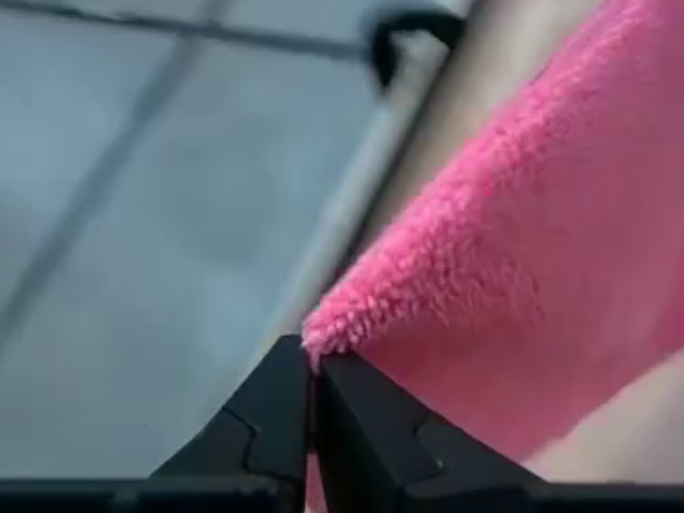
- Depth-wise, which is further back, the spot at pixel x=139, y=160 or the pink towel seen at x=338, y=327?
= spot at pixel x=139, y=160
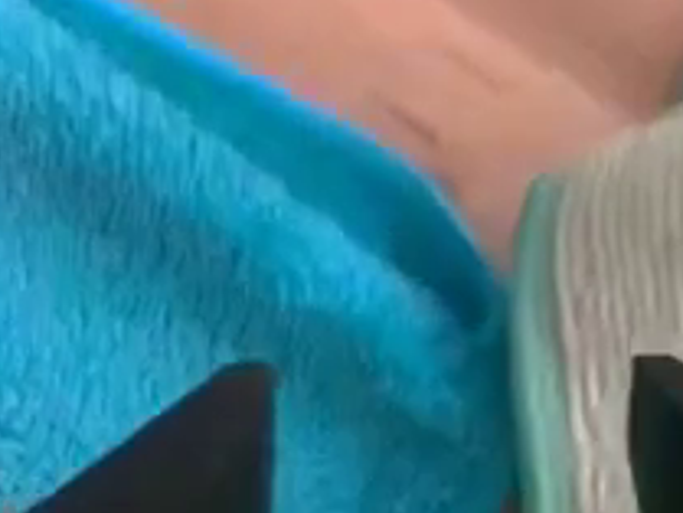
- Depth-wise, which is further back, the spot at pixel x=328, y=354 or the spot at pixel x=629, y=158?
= spot at pixel x=328, y=354
